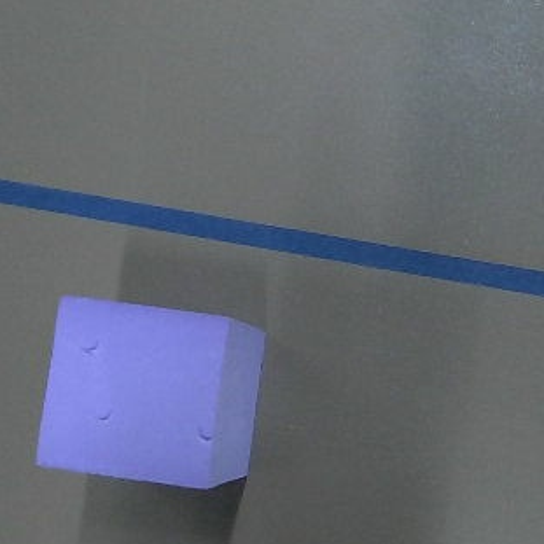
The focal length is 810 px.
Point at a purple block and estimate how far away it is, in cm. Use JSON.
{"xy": [151, 396], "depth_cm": 28.0}
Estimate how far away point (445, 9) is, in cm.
33.9
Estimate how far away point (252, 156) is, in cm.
34.2
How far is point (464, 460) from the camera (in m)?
0.332
